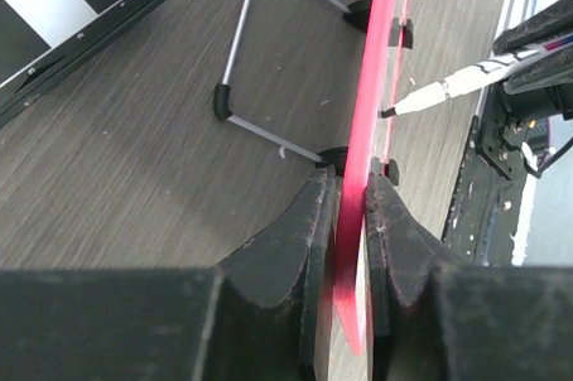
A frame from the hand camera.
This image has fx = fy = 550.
On the screen, to get to the marker @ (453, 81), which vertical direction does the whiteboard @ (389, 0) need to take? Answer: down
Would the whiteboard @ (389, 0) need to be nudged right or left to be horizontally centred in the image? Answer: left
Relative to the gripper, is the marker @ (453, 81) on the left side? Return a boolean. Answer: false
Moving forward 3.9 inches, would the gripper's fingertips stop short of the whiteboard @ (389, 0)? Return a boolean. Answer: false
